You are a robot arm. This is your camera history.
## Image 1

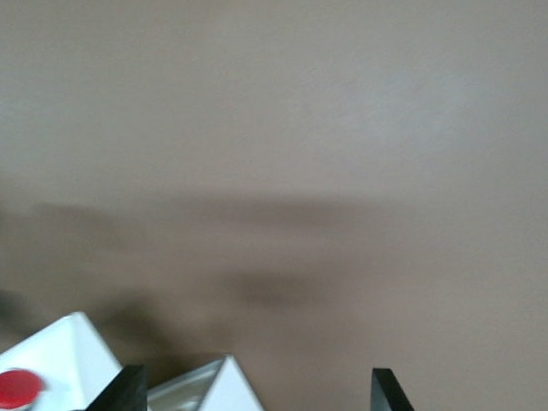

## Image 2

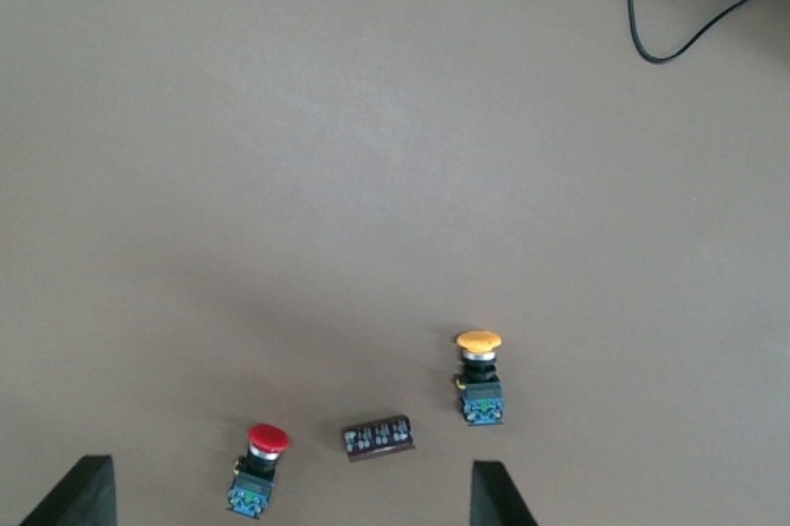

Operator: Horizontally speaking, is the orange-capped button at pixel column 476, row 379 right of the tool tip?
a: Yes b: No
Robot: a
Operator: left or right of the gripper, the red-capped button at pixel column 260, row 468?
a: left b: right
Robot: a
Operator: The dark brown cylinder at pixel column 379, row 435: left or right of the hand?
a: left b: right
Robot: b
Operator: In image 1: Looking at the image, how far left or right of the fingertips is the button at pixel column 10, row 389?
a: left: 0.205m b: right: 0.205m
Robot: a
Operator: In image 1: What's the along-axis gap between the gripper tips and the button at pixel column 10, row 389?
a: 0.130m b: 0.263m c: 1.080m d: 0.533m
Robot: a
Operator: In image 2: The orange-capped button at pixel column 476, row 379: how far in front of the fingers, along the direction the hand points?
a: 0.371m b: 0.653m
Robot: a
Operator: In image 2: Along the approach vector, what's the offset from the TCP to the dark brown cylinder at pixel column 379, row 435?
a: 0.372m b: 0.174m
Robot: a
